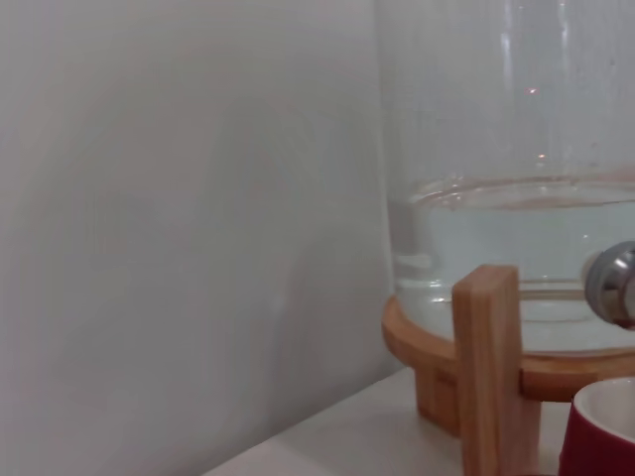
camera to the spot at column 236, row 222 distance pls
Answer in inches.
Approximately 14.3 inches.
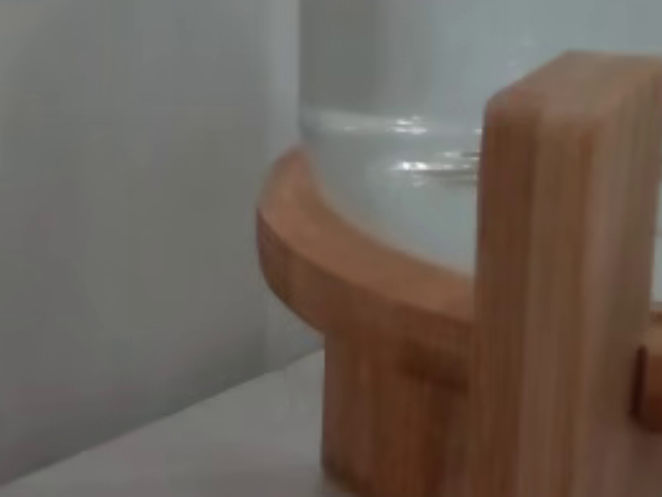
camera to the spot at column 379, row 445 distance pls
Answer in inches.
Approximately 14.5 inches.
